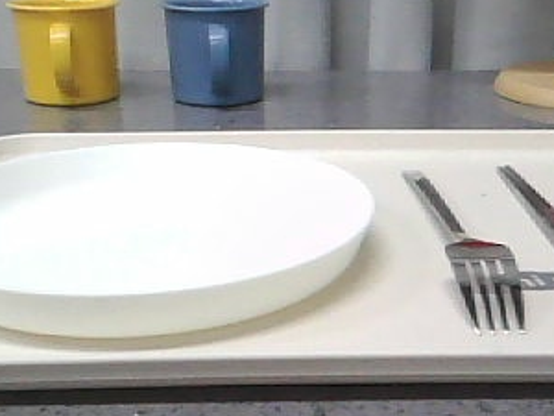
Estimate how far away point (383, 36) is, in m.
0.761
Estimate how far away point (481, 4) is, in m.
0.765
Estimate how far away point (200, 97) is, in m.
0.633
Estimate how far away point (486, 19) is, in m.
0.766
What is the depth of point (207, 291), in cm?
28.5
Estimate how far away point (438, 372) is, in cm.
26.2
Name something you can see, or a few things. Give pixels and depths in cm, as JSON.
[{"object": "yellow enamel mug", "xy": [67, 43], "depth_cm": 60.6}, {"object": "blue enamel mug", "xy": [216, 41], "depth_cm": 60.3}]
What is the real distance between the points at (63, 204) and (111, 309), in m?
0.159
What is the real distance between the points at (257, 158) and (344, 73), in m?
0.424
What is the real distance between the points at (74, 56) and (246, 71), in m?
0.117
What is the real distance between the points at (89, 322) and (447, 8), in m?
0.629
